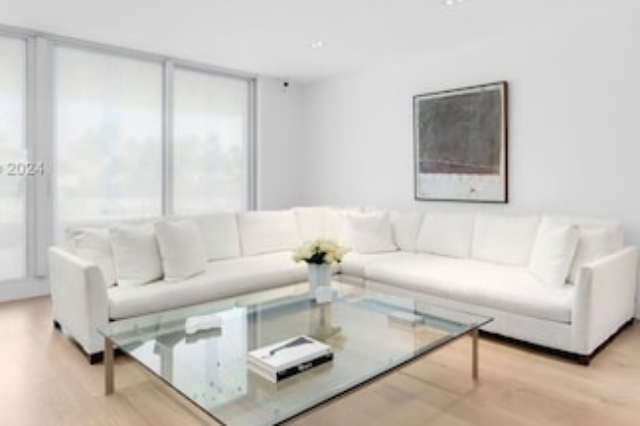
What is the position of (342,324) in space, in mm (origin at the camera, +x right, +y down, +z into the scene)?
(176, 615, 2673)

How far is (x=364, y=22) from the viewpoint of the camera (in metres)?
3.71

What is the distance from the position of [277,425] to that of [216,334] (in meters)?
1.08

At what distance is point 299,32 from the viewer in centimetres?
412

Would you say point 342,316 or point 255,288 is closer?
point 342,316

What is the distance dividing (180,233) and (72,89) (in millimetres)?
2224

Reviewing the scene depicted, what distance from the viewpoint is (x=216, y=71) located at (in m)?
5.78

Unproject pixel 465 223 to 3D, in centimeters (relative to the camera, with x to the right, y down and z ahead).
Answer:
(139, 9, 403)

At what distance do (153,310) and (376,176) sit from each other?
2856 millimetres

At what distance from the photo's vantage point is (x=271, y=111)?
6.17 meters

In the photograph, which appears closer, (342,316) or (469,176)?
(342,316)

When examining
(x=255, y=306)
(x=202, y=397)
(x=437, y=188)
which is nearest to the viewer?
(x=202, y=397)

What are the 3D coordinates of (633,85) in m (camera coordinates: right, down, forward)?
(2.45, -0.99, 2.99)

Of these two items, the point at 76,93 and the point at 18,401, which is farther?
the point at 76,93

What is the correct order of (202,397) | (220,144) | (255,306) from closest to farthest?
(202,397)
(255,306)
(220,144)

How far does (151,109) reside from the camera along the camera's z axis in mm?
5396

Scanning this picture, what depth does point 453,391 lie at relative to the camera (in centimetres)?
242

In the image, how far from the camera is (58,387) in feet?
9.68

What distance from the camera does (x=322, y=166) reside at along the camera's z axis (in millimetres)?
6128

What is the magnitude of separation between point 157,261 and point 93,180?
1865mm

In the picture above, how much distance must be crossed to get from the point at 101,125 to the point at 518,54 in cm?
420

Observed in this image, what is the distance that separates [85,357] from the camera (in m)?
3.33

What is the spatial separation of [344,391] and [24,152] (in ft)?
13.7
